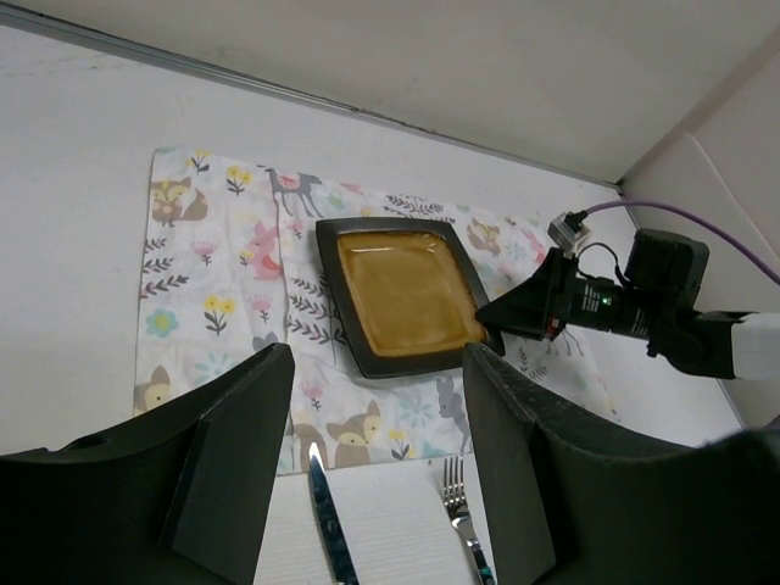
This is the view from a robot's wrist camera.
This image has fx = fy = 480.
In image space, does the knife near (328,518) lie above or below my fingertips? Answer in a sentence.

In the camera image, the knife near (328,518) is below the fingertips.

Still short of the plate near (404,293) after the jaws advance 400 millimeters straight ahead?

No

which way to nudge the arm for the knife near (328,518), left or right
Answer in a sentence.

Compared with the jaws, the knife near (328,518) is off to the left.

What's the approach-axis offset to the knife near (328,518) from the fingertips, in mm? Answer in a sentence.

The forward distance from the fingertips along the approach axis to the knife near (328,518) is 23 millimeters.

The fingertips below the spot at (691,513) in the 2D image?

No.

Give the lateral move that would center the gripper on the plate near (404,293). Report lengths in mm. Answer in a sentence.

Lining my fingers up with the plate near (404,293) takes a sideways move of 19 millimeters right.

